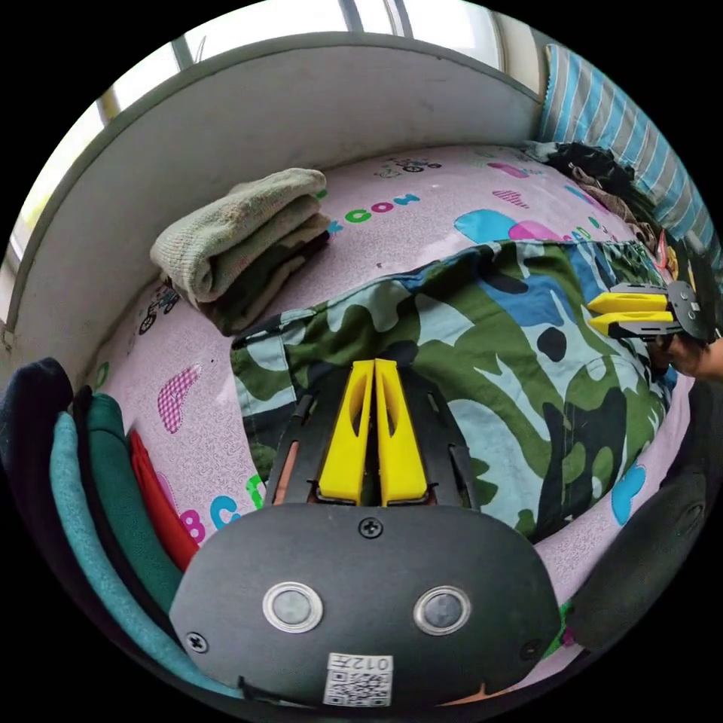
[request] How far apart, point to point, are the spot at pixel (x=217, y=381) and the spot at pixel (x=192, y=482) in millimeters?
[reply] It comes to 132 millimetres.
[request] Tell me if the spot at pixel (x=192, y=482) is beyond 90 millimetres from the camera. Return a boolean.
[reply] true
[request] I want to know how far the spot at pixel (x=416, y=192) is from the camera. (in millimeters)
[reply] 344 millimetres.
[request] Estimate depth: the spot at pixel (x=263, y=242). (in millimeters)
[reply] It's roughly 211 millimetres from the lens.
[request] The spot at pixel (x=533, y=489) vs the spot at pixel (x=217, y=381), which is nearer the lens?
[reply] the spot at pixel (x=533, y=489)
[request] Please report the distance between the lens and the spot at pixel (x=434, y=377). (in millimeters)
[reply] The camera is 177 millimetres from the spot at pixel (x=434, y=377).
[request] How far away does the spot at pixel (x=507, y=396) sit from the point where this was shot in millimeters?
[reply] That's 156 millimetres.
